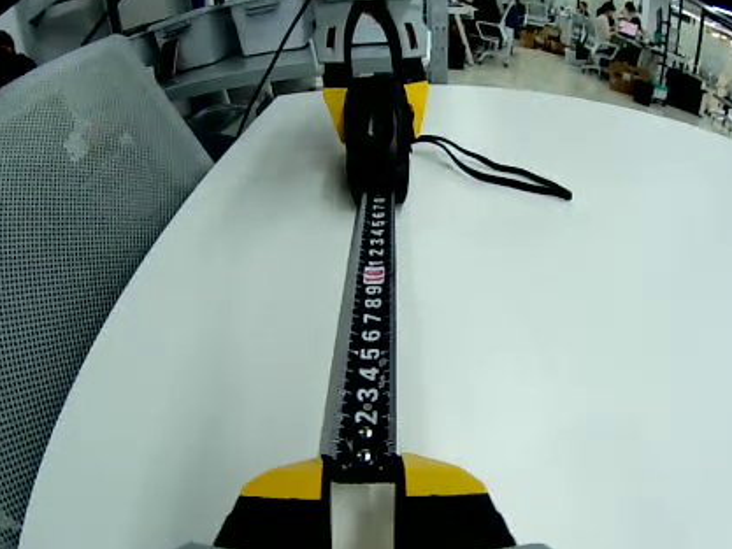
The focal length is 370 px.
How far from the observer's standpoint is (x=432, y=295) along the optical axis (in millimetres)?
205

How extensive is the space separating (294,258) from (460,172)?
6.51 inches

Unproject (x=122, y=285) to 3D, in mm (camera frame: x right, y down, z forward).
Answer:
(-203, 7, 261)

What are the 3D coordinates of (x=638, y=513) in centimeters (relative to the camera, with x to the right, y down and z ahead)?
(11.8, 10.2, 10.2)

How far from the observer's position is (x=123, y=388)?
0.549ft

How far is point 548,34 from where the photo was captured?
172.89 inches

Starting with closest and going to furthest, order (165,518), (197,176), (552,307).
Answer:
(165,518) → (552,307) → (197,176)

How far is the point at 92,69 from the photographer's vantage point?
9.10 inches

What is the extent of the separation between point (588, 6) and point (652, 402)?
21.448 ft

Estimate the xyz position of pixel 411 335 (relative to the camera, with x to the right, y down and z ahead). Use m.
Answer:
(0.023, 0.031, 0.185)

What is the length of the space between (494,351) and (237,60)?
134.7 cm

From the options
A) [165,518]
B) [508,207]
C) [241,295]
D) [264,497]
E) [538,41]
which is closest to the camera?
[264,497]

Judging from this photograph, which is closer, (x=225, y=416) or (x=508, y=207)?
(x=225, y=416)

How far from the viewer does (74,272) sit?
0.724 ft

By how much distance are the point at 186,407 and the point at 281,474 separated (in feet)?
0.323

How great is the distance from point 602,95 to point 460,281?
447.6 cm

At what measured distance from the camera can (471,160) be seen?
32.2 centimetres

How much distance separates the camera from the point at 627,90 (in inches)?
131.03

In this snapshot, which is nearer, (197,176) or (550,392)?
(550,392)

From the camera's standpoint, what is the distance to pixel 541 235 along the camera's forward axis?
0.781 ft

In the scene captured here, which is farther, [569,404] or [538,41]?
[538,41]

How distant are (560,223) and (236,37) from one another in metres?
1.465

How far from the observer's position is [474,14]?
140.47 inches
